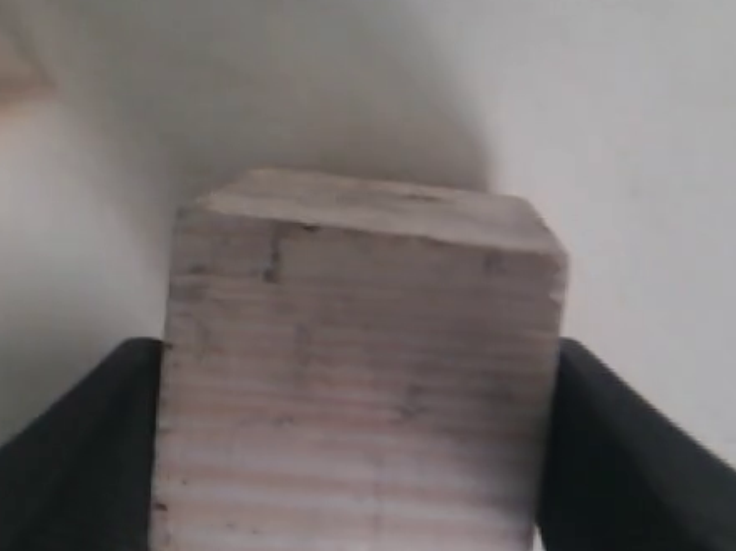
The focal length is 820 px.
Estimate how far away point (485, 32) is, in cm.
15.4
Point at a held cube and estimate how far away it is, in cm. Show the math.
Position in the image: (362, 389)
Endpoints: (163, 368), (548, 411)
Span in pixels = sqrt((548 - 163)**2 + (411 - 368)**2) = 387 px
Real span ~ 4.6 cm
Depth = focal length * real span / span in pixels = 820 * 4.6 / 387 = 9.7 cm
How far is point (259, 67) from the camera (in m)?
0.160
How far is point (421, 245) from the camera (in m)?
0.095
